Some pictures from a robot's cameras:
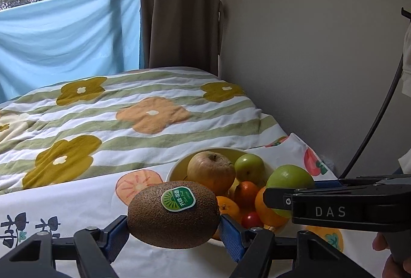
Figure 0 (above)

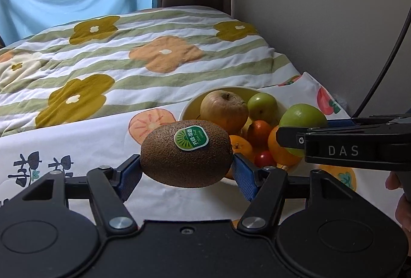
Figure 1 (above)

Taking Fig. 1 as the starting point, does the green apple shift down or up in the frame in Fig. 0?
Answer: Down
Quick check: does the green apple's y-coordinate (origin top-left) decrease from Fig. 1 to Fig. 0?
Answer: No
